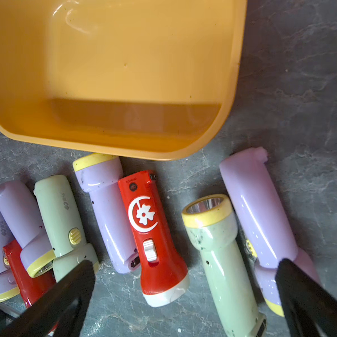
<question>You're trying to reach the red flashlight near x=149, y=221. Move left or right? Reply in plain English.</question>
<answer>To bring the tool in line with the red flashlight near x=149, y=221, nudge it left.</answer>
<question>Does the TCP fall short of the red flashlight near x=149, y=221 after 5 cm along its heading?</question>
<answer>Yes</answer>
